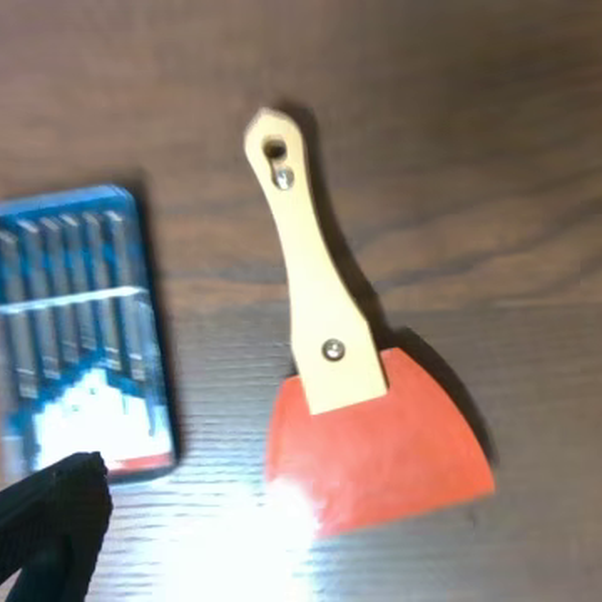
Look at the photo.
Question: is it lined up with the wooden handle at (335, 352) within 3 centimeters or not
Reply YES or NO.
Answer: NO.

Question: tcp to the wooden handle along the approach axis, how far
Give it in cm. Leave out the unit.
Answer: 12.6

